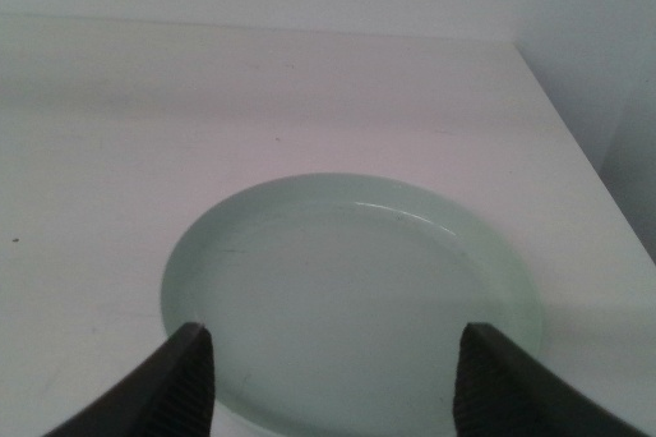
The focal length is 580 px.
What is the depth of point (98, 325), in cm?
28.7
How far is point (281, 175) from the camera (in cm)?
39.7
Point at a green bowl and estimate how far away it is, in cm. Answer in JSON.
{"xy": [346, 284], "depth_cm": 31.4}
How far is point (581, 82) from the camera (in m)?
0.626
